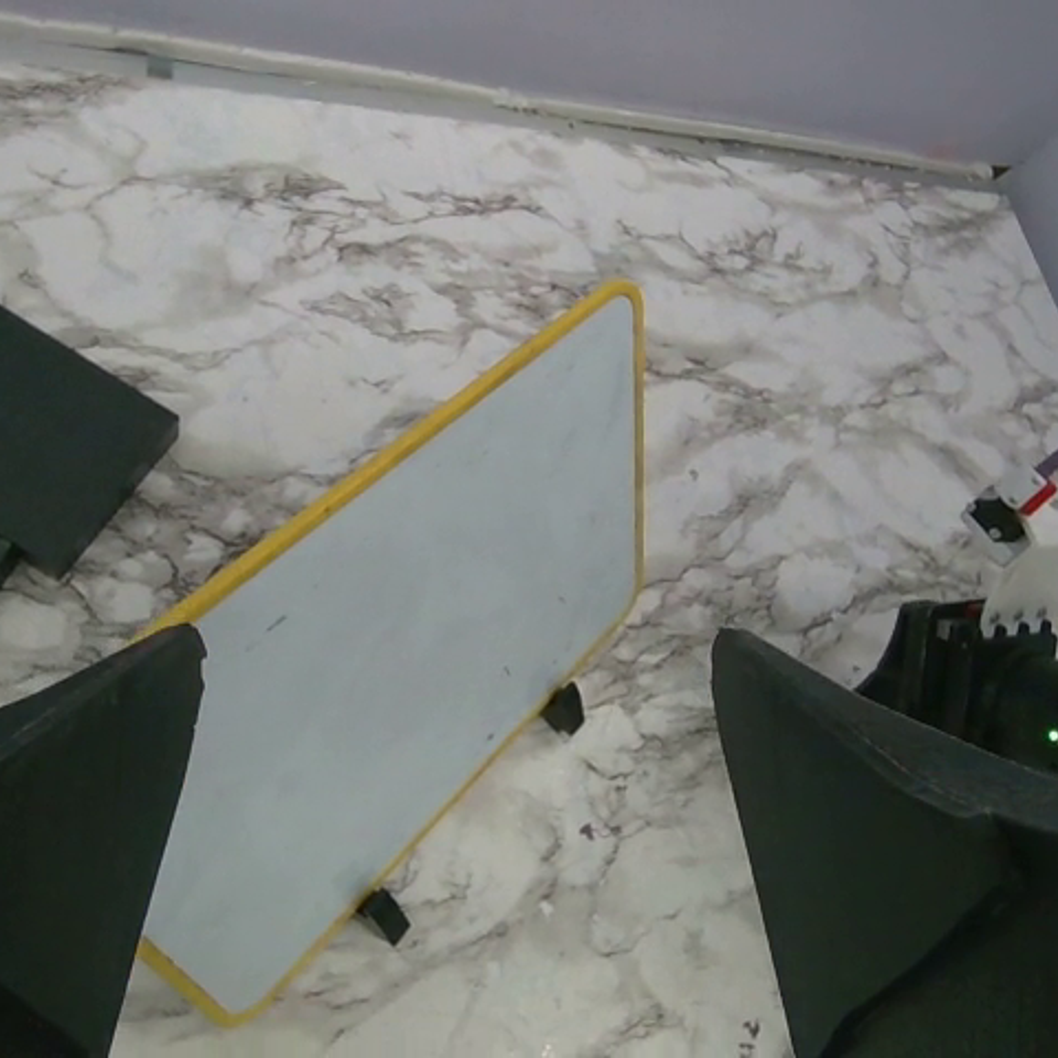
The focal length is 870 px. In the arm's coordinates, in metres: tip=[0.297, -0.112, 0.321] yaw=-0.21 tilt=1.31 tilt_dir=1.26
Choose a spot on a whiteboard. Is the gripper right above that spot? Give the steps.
Whiteboard: at (391, 633)
Going straight down, the gripper lands at: (287, 799)
Gap right in the image ≈ 0.030 m
Gap up in the image ≈ 0.060 m
Image right, in the arm's axes = (cos(yaw), sin(yaw)) = (cos(-0.21), sin(-0.21)) = (0.978, -0.208)
Image up, in the arm's axes = (-sin(yaw), cos(yaw)) = (0.208, 0.978)
Move = gap right × image right + gap up × image up = 0.030 × (0.978, -0.208) + 0.060 × (0.208, 0.978) = (0.042, 0.052) m
New position = tip + move = (0.297, -0.112) + (0.042, 0.052) = (0.339, -0.060) m
Length of the move = √(0.042² + 0.052²) = 0.067 m
Lined up (within 0.02 m)? 0.067 ≥ 0.02, so no
